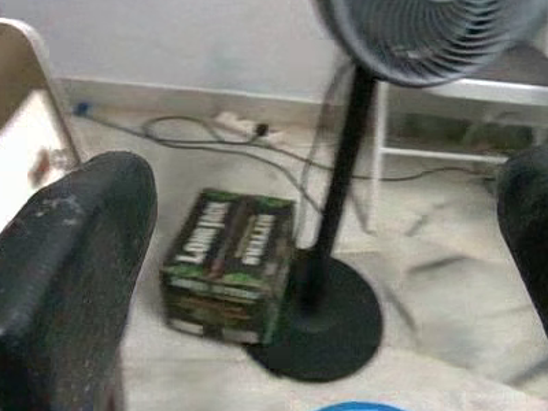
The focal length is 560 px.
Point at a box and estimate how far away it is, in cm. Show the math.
Position in the image: (225, 269)
Opposite edges: (212, 336), (239, 194)
Apparent span = √((239 - 212)² + (336 - 194)²) = 145 px
Actual span ≈ 25.1 cm
Depth = focal length · actual span / apparent span = 560 · 25.1 / 145 = 96.9 cm
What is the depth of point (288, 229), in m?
0.987
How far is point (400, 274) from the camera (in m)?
1.142
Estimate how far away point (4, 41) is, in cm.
28.9
